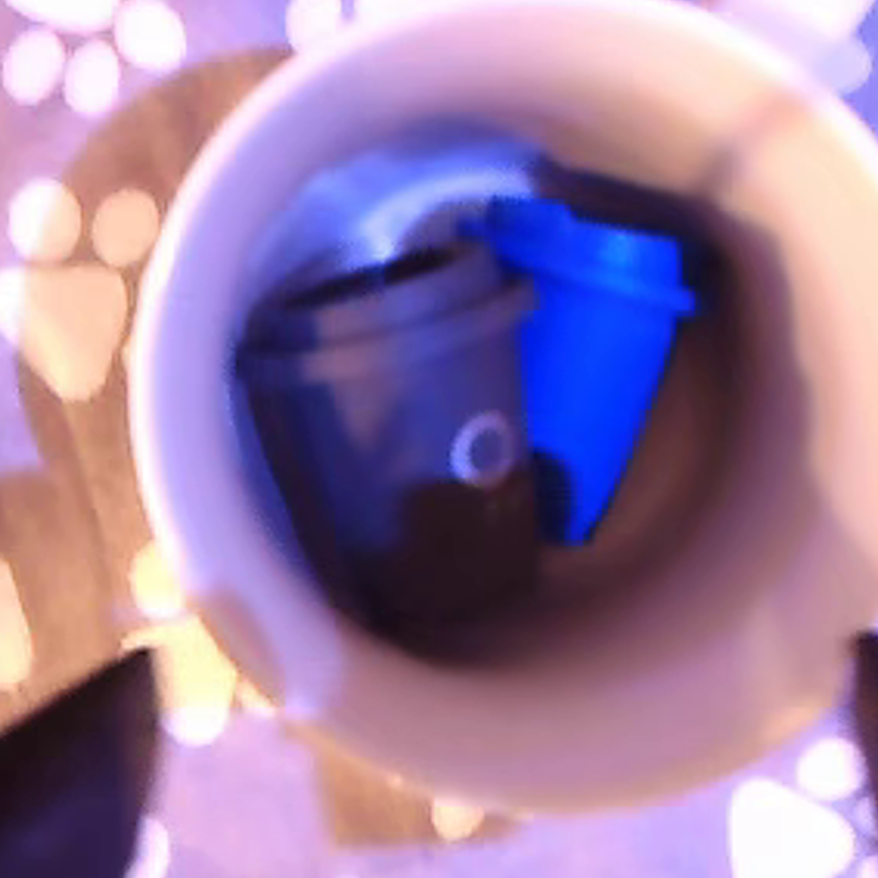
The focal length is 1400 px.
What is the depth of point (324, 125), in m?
0.145
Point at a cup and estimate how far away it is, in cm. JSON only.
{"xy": [783, 501], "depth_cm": 16.3}
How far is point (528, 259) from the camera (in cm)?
17.8
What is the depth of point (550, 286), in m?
0.178
